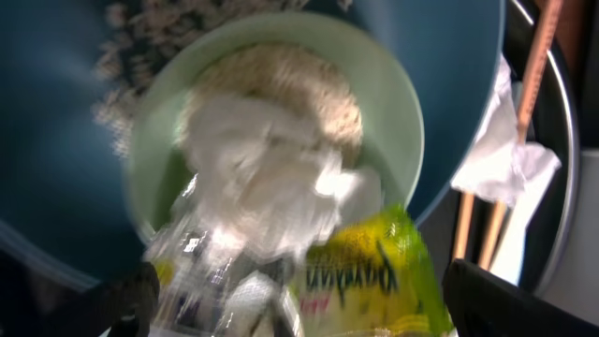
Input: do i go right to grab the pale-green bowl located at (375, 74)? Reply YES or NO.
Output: YES
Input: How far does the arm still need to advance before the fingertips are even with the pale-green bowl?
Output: That'd be 2.3 in.
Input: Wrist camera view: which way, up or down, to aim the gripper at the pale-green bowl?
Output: Move up in the image.
